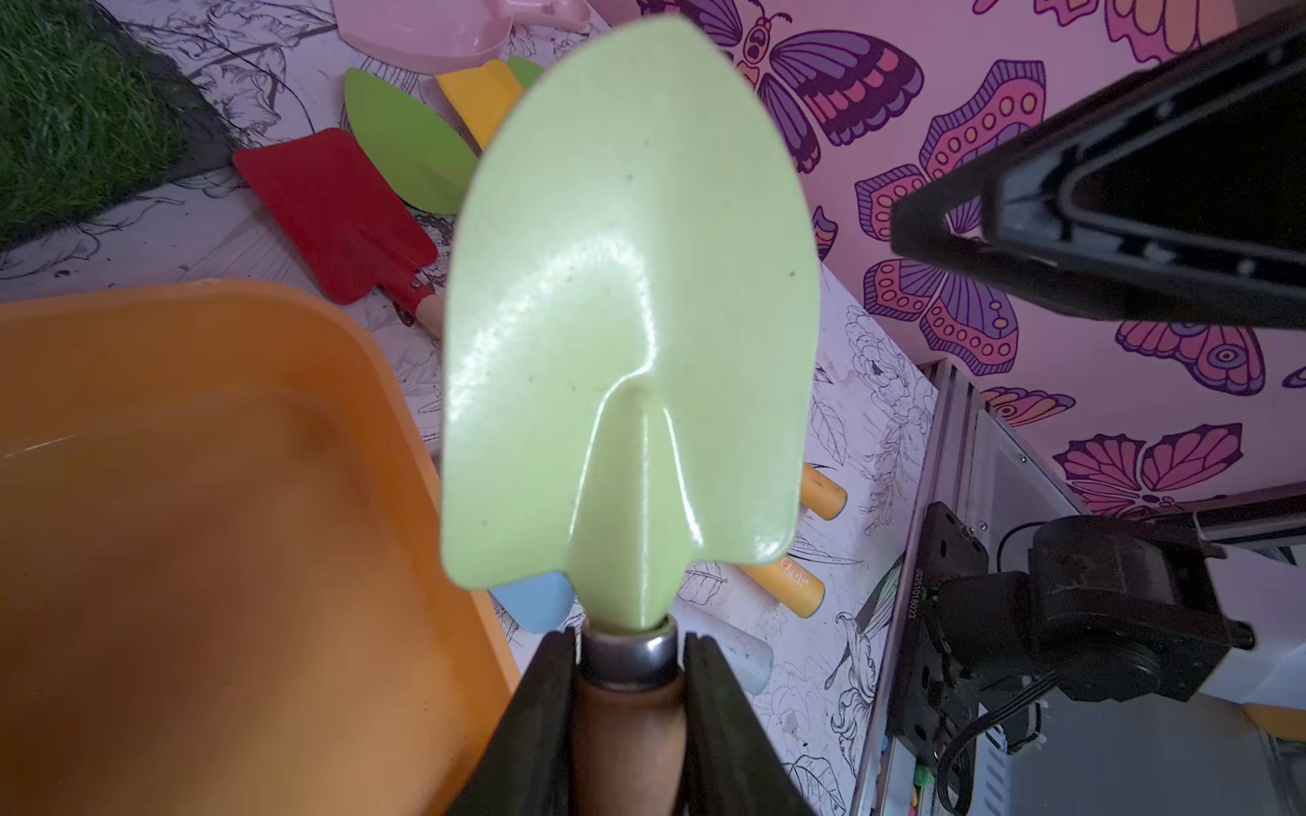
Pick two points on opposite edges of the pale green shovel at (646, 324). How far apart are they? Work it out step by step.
Real span ≈ 6.0 cm
Edges: (448, 309), (816, 338)
Span in the image = sqrt((816 - 448)^2 + (338 - 309)^2) = 369 px
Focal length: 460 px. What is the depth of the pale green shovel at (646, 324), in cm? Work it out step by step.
Distance from the camera = focal length * real span / span in the image = 460 * 6.0 / 369 = 7.5 cm
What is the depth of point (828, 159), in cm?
48.9
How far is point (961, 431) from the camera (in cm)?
49.1
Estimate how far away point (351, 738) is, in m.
0.18
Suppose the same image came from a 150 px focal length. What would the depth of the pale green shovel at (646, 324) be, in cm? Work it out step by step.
Distance from the camera = focal length * real span / span in the image = 150 * 6.0 / 369 = 2.4 cm
